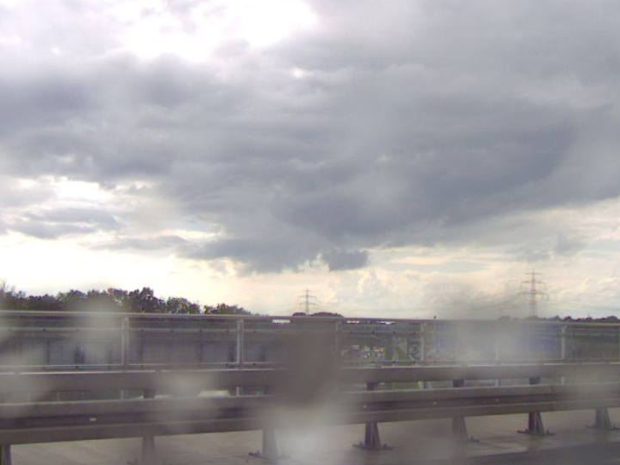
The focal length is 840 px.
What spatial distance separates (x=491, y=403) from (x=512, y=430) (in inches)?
18.4

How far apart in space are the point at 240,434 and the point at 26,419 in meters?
2.84

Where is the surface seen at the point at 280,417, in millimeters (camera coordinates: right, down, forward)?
(-286, 1669, 7848)

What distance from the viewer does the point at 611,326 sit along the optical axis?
17321mm

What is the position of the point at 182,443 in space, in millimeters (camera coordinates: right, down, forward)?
(-1212, 1931, 7835)

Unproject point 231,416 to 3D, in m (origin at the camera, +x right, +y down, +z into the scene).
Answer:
(-0.71, 1.60, 7.48)

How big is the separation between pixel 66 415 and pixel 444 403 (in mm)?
4346

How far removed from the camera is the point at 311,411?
8.09 metres

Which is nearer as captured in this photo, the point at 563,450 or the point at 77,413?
the point at 77,413

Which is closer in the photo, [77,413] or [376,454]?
[77,413]

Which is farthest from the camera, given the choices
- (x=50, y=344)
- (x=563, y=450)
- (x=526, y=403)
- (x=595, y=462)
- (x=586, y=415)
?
(x=50, y=344)

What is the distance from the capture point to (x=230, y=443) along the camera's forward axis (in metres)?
8.07

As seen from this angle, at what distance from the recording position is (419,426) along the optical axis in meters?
10.0

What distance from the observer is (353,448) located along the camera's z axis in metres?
8.44

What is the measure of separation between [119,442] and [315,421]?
104 inches

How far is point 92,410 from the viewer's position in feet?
22.1

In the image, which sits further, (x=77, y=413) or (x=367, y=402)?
(x=367, y=402)

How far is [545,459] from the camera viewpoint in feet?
28.3

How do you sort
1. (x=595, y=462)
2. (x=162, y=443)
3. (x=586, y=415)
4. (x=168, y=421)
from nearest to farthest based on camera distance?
(x=168, y=421) → (x=162, y=443) → (x=595, y=462) → (x=586, y=415)

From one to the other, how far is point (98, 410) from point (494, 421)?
5.73 metres

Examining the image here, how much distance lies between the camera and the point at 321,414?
321 inches

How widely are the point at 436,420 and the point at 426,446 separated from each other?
1970mm

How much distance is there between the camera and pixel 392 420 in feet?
34.5
